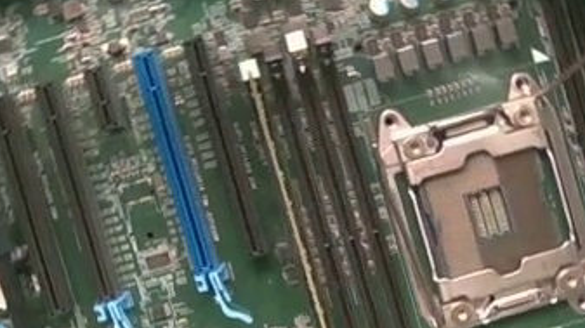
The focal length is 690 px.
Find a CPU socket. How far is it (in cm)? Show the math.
Pixel: (485, 196)
Edges: (460, 115), (519, 313)
Size in pixels = √((519 − 460)² + (313 − 115)²) = 207 px
Physical size ≈ 8.3 cm
Distance = focal length × physical size / size in pixels = 690 × 8.3 / 207 = 27.7 cm
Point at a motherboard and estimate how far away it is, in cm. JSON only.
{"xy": [365, 122], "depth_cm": 27.9}
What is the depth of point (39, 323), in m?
0.277
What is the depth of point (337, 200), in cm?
27.4
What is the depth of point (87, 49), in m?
0.276
